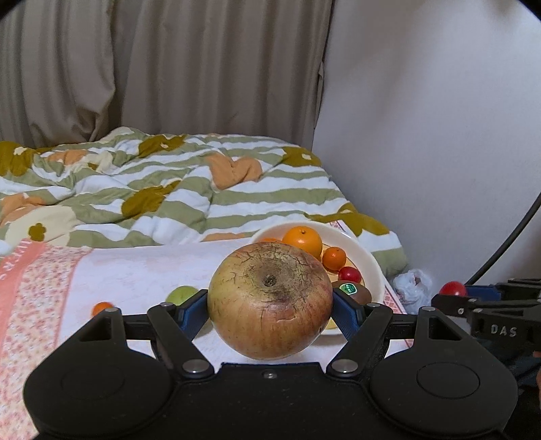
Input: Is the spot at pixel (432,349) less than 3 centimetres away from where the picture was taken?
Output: No
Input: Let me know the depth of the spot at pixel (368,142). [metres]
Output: About 0.950 metres
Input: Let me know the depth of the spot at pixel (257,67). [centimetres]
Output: About 112.4 centimetres
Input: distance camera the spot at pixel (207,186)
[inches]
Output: About 30.9 inches
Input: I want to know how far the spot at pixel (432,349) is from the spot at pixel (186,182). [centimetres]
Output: About 78.6 centimetres
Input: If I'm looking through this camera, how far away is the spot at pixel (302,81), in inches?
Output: About 48.2 inches
